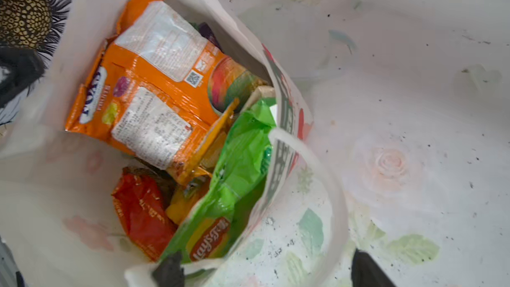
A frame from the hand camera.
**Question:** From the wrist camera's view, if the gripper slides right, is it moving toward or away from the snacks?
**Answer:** away from

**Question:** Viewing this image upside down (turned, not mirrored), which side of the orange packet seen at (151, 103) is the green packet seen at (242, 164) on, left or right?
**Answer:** left

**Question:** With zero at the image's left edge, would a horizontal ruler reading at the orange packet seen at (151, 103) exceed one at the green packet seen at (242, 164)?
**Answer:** no

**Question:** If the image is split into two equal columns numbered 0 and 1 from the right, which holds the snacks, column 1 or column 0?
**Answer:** column 1

